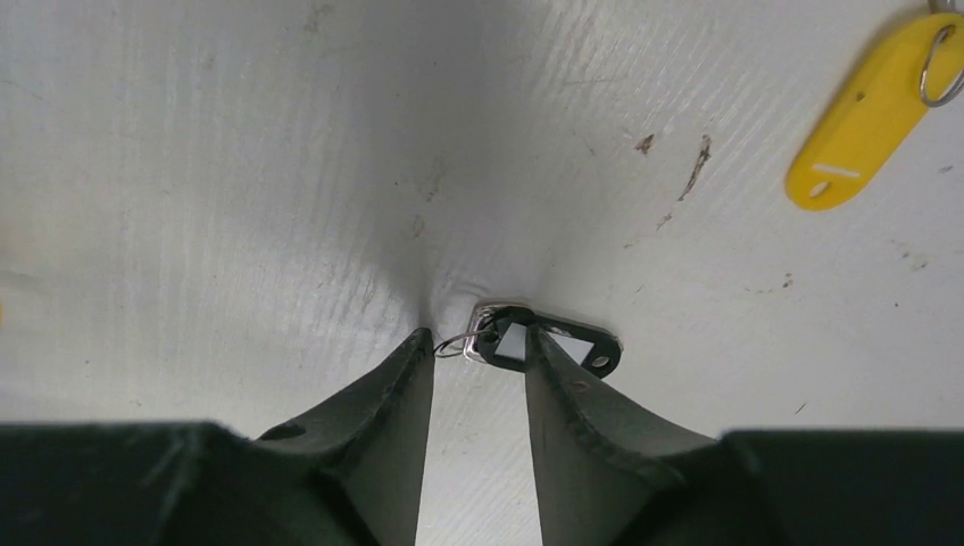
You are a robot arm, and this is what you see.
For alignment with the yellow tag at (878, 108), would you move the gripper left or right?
Right, no doubt.
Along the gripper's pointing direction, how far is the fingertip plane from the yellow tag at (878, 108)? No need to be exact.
Something like 0.02 m.
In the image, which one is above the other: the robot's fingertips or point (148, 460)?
In the image, the robot's fingertips are above point (148, 460).
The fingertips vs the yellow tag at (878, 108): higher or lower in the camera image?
In the camera image, the fingertips appear lower than the yellow tag at (878, 108).
